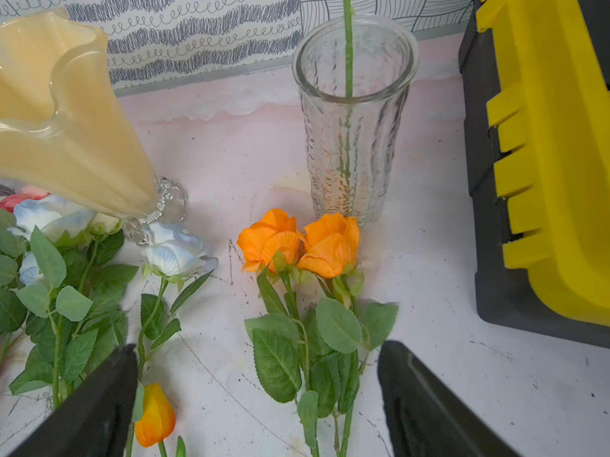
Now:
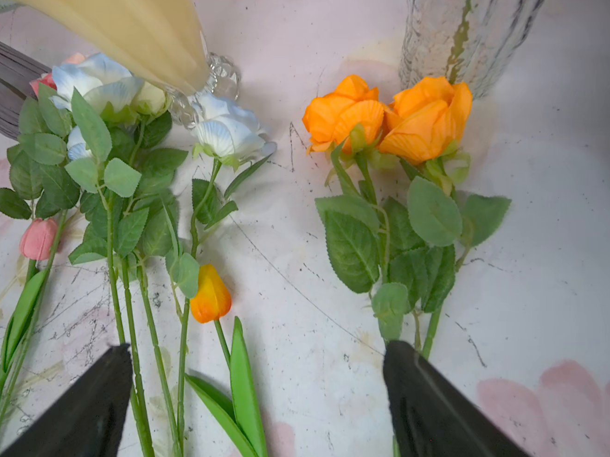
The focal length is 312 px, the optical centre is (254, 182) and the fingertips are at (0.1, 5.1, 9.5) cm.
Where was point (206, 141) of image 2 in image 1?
[154, 262]
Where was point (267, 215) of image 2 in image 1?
[210, 328]
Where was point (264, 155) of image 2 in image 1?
[207, 270]
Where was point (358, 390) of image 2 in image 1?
out of view
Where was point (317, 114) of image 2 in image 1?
[248, 240]
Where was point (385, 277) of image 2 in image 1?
[308, 383]
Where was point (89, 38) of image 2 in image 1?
[54, 191]
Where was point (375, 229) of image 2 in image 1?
[296, 341]
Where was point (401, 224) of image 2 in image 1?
[319, 331]
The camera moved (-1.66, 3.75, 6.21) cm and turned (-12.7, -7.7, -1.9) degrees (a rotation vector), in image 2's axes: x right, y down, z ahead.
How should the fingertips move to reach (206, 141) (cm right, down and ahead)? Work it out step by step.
Match in image 1: (154, 262)
Lens distortion: small, but non-square pixels can throw off triangulation
Depth by eye ≈ 29.4 cm
Right of the camera ≈ -4.5 cm
Down from the camera ≈ -3.6 cm
From the fingertips = (right, down, depth) - fingertips = (-4.5, -3.6, 29.4) - (0.1, 5.1, 9.5) = (-4.6, -8.7, 19.9) cm
If I closed now, would that point be between the fingertips? no
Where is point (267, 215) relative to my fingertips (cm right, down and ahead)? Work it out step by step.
Match in image 1: (210, 328)
Lens distortion: small, but non-square pixels can throw off triangulation
Depth by eye ≈ 29.8 cm
Right of the camera ≈ 1.3 cm
Down from the camera ≈ 3.0 cm
From the fingertips = (right, down, depth) - fingertips = (1.3, 3.0, 29.8) - (0.1, 5.1, 9.5) = (1.2, -2.1, 20.3) cm
If I closed now, would that point be between the fingertips? no
